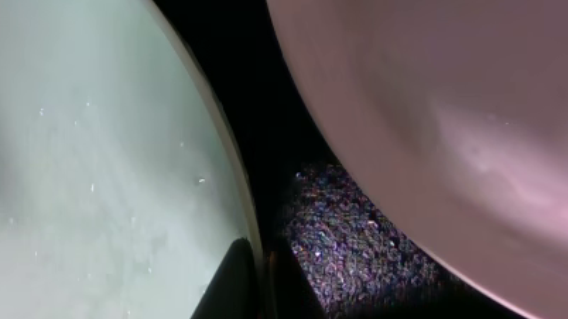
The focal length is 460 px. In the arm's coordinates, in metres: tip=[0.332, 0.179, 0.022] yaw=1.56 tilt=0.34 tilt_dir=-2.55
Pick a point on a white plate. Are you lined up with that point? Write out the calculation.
White plate: pixel (52, 137)
Spot straight below the gripper: (268, 231)
Gap right in the picture ≈ -0.056 m
Gap up in the picture ≈ 0.022 m
Picture right, in the arm's axes = (cos(yaw), sin(yaw)) = (cos(1.56), sin(1.56)) = (0.011, 1.000)
Picture up, in the arm's axes = (-sin(yaw), cos(yaw)) = (-1.000, 0.011)
Move = gap right × picture right + gap up × picture up = -0.056 × (0.011, 1.000) + 0.022 × (-1.000, 0.011) = (-0.023, -0.056) m
New position = tip + move = (0.332, 0.179) + (-0.023, -0.056) = (0.309, 0.123) m
Distance to move = √((-0.023)² + (-0.056)²) = 0.061 m
Lined up (within 0.02 m)? 0.061 ≥ 0.02, so no
